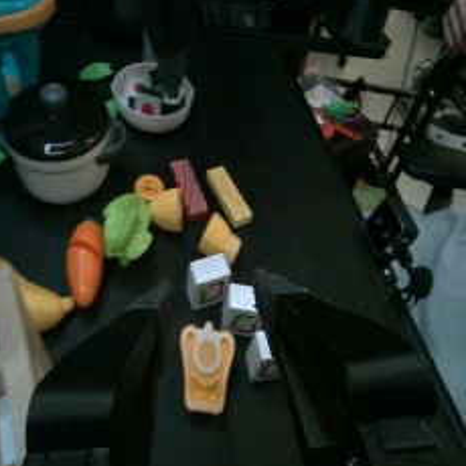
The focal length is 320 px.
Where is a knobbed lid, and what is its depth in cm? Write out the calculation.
Pixel: (43, 122)
Opposite edges: (3, 122), (108, 122)
Apparent span = 108 - 3 = 105 px
Actual span ≈ 10.7 cm
Distance = focal length · actual span / apparent span = 320 · 10.7 / 105 = 32.6 cm
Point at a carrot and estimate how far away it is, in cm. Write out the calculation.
Pixel: (86, 254)
Opposite edges: (67, 263), (102, 263)
Apparent span = 102 - 67 = 35 px
Actual span ≈ 3.2 cm
Distance = focal length · actual span / apparent span = 320 · 3.2 / 35 = 29.3 cm
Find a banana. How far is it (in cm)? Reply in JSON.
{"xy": [45, 308], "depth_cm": 27.6}
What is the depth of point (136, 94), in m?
0.46
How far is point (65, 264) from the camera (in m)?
0.33
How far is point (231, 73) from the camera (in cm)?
58.1
